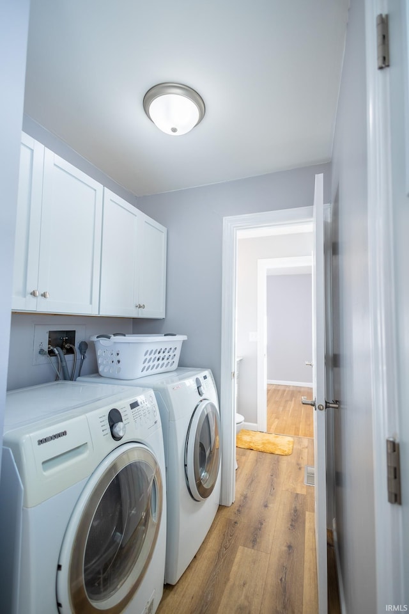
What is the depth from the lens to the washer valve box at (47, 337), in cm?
175.2
